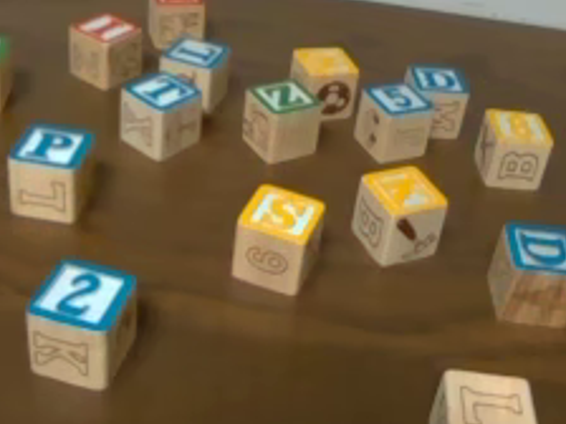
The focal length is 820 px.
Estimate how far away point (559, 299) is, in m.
0.339
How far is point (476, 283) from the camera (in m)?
0.367
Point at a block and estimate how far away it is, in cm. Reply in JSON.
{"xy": [84, 301], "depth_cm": 28.4}
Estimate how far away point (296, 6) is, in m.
0.594
